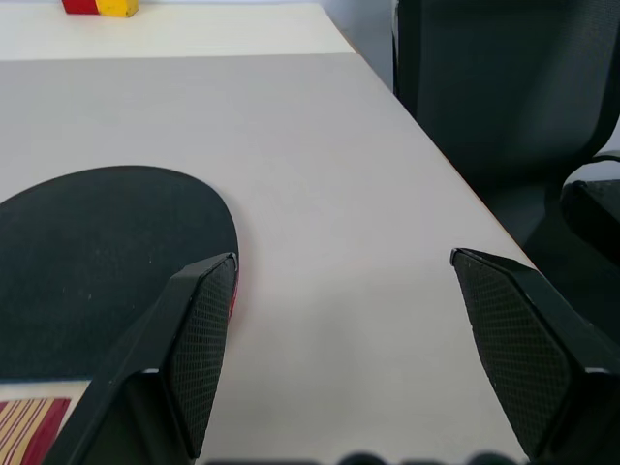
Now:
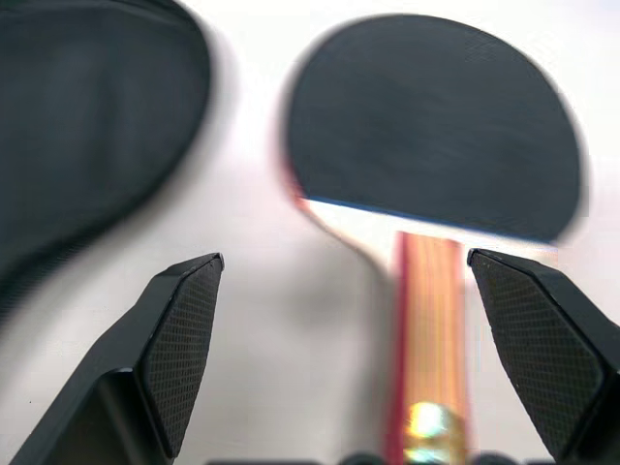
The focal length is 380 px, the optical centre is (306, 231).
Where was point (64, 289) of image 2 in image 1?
out of view
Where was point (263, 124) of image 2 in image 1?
out of view
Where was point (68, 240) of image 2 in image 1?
out of view
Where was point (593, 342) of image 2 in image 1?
on the gripper
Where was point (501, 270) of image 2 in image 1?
on the gripper
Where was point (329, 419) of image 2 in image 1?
out of view
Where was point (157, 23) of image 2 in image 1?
out of view
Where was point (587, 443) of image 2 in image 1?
on the gripper
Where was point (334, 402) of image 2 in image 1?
out of view
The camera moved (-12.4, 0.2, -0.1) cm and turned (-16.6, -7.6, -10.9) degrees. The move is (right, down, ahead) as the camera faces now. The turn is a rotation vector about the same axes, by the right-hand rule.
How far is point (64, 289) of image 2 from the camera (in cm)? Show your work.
Same point in image 1: out of view, so can't triangulate
Depth ≈ 15.9 cm
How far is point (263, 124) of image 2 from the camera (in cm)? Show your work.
Same point in image 1: out of view, so can't triangulate
Depth ≈ 21.3 cm
